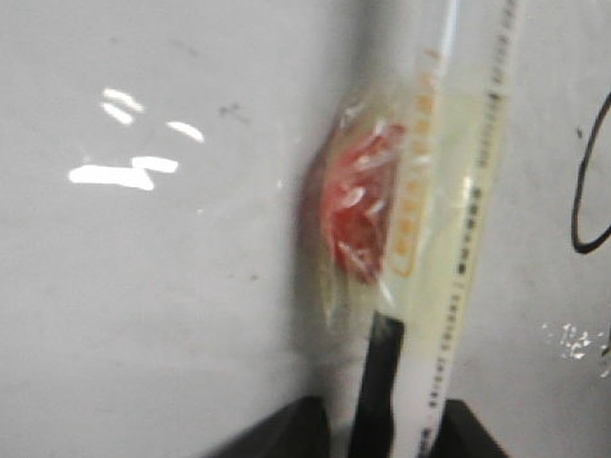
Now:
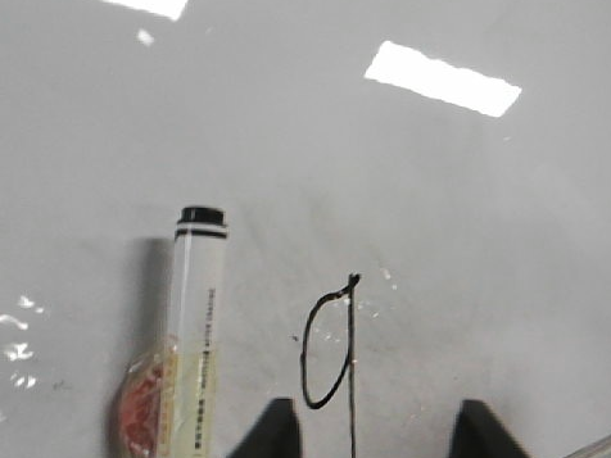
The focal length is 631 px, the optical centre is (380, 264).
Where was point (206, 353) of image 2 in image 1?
[493, 98]
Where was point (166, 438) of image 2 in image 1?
[406, 245]
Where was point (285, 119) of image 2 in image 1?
out of view
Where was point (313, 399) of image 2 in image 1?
[582, 238]
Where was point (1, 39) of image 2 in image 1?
out of view
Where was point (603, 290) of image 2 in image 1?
out of view
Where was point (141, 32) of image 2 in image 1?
out of view
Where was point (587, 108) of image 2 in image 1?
out of view
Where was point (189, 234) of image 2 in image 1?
out of view
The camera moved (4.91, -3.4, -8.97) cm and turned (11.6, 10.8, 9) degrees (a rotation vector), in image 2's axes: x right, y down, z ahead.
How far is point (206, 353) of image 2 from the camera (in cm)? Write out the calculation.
Match in image 1: (493, 98)
Lens distortion: small
With the camera's turn undone = (493, 98) rotated by (-11.6, -10.8, -9) degrees = (355, 225)
Parallax in x = 355 - 206 = 149 px
Pixels from centre = 355 - 380 = -25 px
Depth = (focal length * move right - pixels from centre * move ahead) / parallax = (631 * 4.91 - (-25) * (-8.97)) / 149 = (3098.21 - 224.25) / 149 = 2873.96 / 149 = 19.3 cm
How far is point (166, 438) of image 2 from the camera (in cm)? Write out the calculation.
Match in image 1: (406, 245)
Lens distortion: small
With the camera's turn undone = (406, 245) rotated by (-11.6, -10.8, -9) degrees = (293, 380)
Parallax in x = 293 - 166 = 127 px
Pixels from centre = 293 - 380 = -87 px
Depth = (focal length * move right - pixels from centre * move ahead) / parallax = (631 * 4.91 - (-87) * (-8.97)) / 127 = (3098.21 - 780.39) / 127 = 2317.82 / 127 = 18.3 cm
